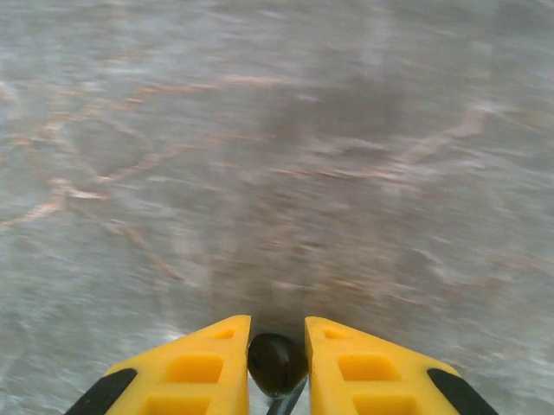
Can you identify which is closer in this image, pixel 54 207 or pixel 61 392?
pixel 54 207

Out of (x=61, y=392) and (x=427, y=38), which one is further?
(x=61, y=392)

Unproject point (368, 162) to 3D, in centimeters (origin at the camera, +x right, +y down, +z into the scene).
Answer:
(2.0, -1.0, 7.8)

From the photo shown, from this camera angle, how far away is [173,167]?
86 millimetres

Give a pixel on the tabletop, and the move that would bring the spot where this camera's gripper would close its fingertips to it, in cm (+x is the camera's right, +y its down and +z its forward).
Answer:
(260, 130), offset (-0.5, -5.3, -1.3)

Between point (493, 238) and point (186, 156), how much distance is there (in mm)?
77

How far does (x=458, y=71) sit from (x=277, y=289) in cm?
6.7

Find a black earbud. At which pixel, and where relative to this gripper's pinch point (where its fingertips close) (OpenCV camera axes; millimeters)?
[277, 363], offset (-1, 6, -7)

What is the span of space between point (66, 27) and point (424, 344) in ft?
0.394

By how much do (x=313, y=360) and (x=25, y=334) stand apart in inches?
3.95

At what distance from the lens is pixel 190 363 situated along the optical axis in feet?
0.231

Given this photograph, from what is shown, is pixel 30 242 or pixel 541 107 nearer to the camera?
pixel 541 107

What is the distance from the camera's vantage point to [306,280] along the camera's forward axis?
8.9cm

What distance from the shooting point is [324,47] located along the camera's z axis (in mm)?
73

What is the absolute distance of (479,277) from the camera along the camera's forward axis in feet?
0.269

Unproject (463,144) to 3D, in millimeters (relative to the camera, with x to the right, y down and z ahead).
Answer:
(40, -13, 74)

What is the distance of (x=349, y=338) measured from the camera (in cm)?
7.6

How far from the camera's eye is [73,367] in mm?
111

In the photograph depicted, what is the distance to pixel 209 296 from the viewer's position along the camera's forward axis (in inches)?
3.74
